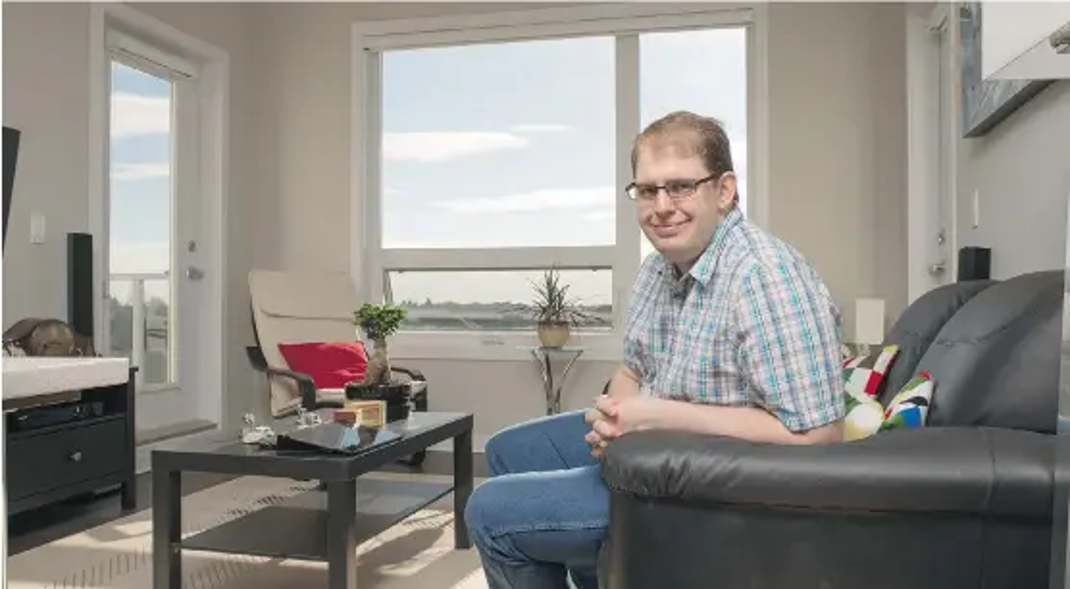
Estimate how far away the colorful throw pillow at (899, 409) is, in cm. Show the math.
Endpoints: (846, 414), (932, 397)
Physical span ~ 15.6 cm
Span in pixels = sqrt((932 - 846)**2 + (414 - 397)**2) = 88 px
Focal length ~ 930 px
Distance = focal length * physical span / span in pixels = 930 * 15.6 / 88 = 164.9 cm
